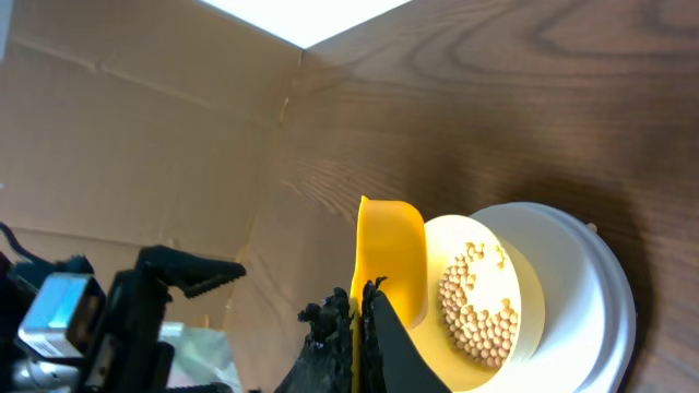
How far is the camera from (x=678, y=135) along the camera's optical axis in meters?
0.223

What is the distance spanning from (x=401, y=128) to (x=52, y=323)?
409 mm

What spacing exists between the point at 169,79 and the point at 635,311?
935 mm

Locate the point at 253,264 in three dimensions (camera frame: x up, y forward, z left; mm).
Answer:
(-176, 892, 232)

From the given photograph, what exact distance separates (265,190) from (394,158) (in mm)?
555

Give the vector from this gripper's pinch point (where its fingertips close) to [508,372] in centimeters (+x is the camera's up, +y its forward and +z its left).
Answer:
(-7.0, 11.1, -9.5)

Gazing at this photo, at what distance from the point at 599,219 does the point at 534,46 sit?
0.178 metres

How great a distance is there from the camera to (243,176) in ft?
3.130

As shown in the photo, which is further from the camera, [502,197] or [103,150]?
[103,150]

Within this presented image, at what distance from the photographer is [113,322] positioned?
0.873 feet

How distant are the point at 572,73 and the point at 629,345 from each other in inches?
8.25

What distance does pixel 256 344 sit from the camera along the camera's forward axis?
29.80 inches

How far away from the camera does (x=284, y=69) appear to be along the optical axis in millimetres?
947

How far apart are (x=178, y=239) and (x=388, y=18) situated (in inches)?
28.79

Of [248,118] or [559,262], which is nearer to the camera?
[559,262]

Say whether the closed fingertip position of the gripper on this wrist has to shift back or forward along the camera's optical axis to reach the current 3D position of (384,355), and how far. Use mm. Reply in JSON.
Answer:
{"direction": "back", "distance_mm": 32}

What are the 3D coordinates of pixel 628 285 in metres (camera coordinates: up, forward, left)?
(-0.056, 0.218, -0.176)

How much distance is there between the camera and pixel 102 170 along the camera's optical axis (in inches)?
32.24

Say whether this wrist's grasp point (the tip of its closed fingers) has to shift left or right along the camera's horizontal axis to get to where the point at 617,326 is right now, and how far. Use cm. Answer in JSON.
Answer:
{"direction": "right", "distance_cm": 16.0}

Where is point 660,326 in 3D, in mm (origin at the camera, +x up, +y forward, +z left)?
(-79, 210, -188)

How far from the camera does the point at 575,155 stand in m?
0.276

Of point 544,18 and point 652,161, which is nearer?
point 652,161

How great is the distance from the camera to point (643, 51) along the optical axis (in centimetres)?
25.1

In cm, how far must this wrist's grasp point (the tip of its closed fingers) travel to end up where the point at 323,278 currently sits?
48.7

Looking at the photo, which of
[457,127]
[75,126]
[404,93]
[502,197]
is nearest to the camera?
[502,197]

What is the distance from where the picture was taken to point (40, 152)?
767mm

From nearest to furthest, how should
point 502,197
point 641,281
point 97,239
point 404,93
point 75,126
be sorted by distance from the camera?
point 641,281 < point 502,197 < point 404,93 < point 75,126 < point 97,239
